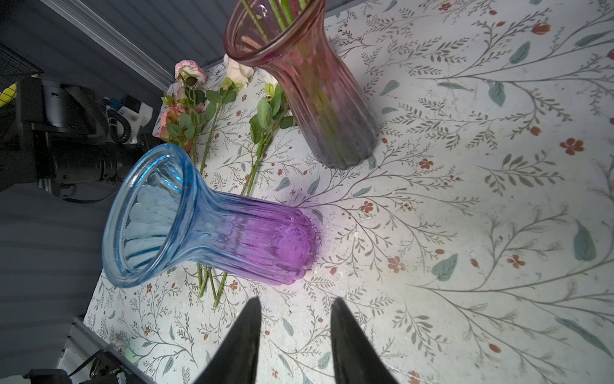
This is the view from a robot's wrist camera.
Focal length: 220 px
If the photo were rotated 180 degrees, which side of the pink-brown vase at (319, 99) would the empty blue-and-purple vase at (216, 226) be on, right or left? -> right
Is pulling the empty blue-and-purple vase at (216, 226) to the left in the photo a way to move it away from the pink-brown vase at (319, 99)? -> yes
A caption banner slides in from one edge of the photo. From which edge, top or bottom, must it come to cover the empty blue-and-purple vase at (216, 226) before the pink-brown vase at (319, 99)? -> bottom
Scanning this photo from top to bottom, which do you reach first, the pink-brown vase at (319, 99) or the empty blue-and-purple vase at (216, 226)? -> the pink-brown vase
